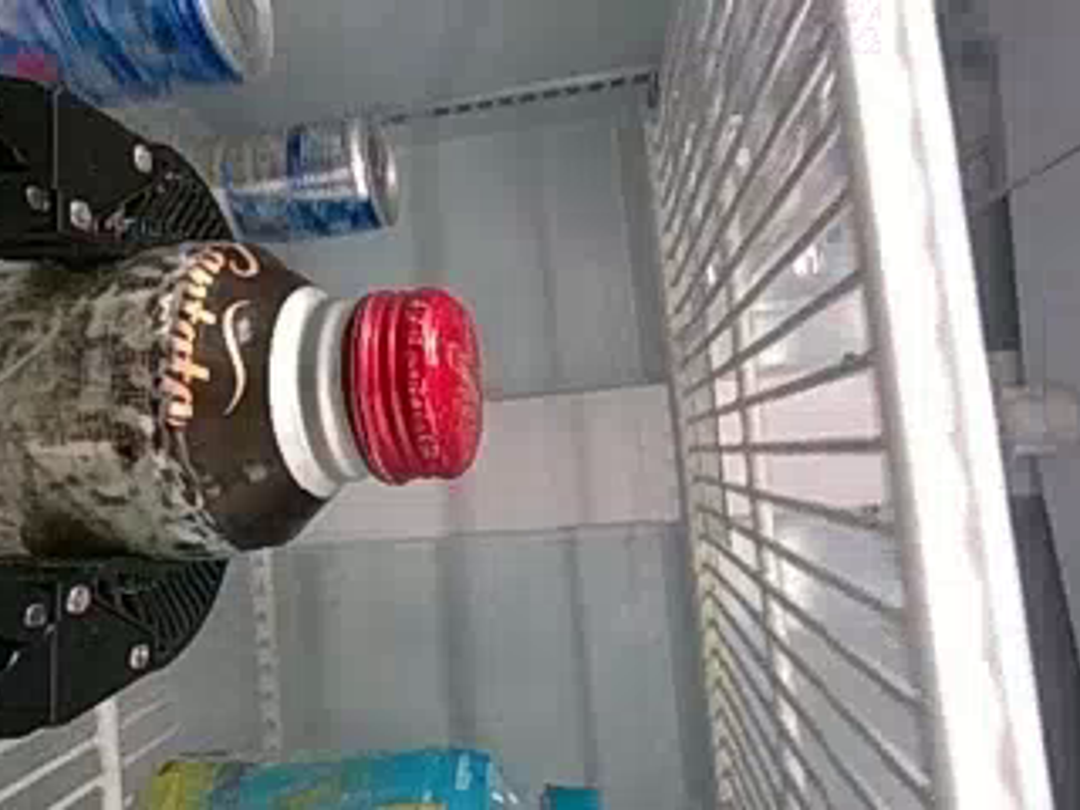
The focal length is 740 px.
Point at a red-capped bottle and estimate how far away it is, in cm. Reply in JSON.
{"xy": [136, 410], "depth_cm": 13.2}
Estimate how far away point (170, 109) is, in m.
0.413
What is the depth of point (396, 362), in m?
0.134
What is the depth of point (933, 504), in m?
0.119
